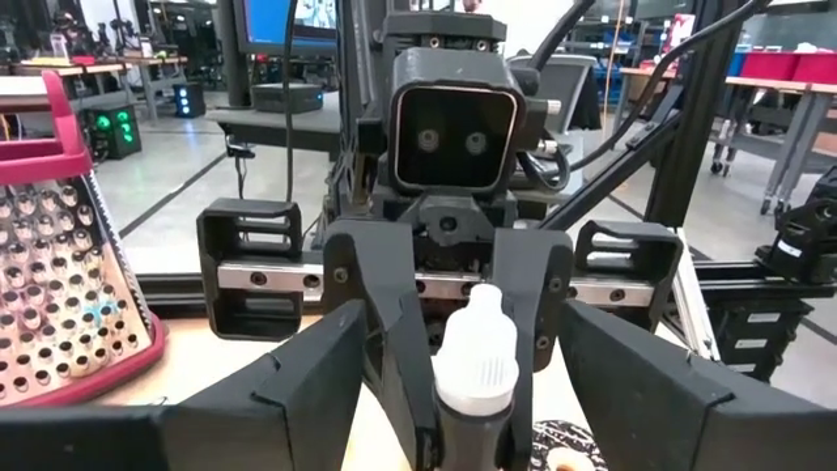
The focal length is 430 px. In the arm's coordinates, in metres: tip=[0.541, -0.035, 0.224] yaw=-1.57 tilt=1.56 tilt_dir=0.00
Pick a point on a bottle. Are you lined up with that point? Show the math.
Bottle: at (478, 366)
Where the gripper would land if lowered straight down: (461, 313)
Offset right in the image ≈ 0.002 m
Offset up in the image ≈ -0.022 m
Image right, in the arm's axes = (cos(yaw), sin(yaw)) = (cos(-1.57), sin(-1.57)) = (0.001, -1.000)
Image up, in the arm's axes = (-sin(yaw), cos(yaw)) = (1.000, 0.001)
Move = offset right × image right + offset up × image up = 0.002 × (0.001, -1.000) + (-0.022) × (1.000, 0.001) = (-0.022, -0.002) m
Target = tip + move = (0.541, -0.035) + (-0.022, -0.002) = (0.519, -0.037) m
Distance to move = √((-0.022)² + (-0.002)²) = 0.022 m
Lined up (within 0.02 m)? 0.022 ≥ 0.02, so no
